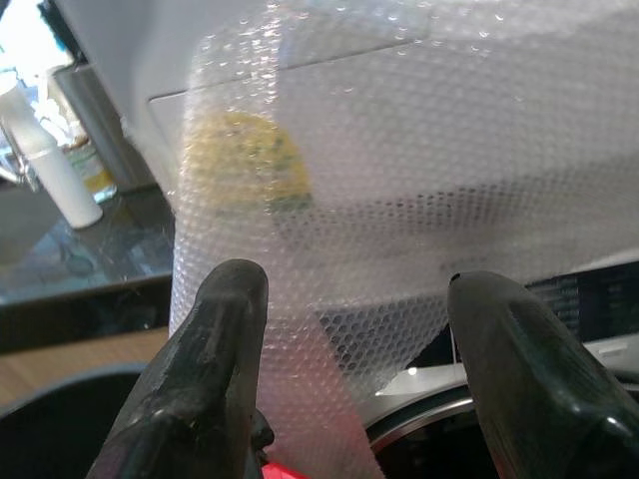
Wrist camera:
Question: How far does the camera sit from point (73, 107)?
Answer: 72.4 cm

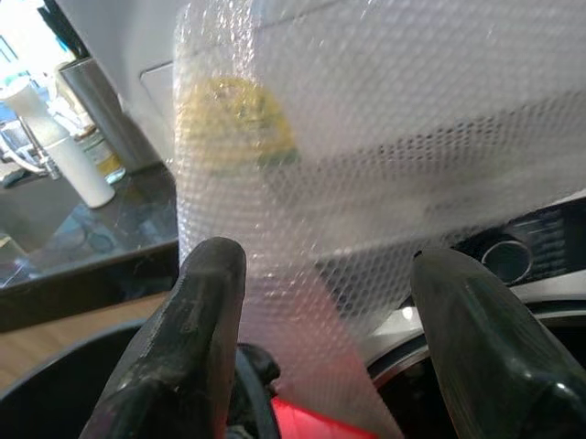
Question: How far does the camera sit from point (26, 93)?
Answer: 63.3 cm

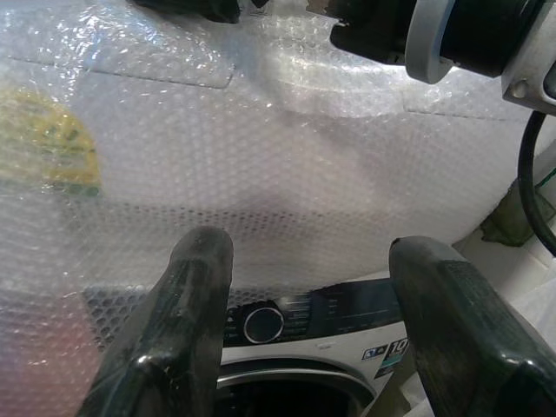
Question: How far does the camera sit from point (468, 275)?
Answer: 7.1 cm

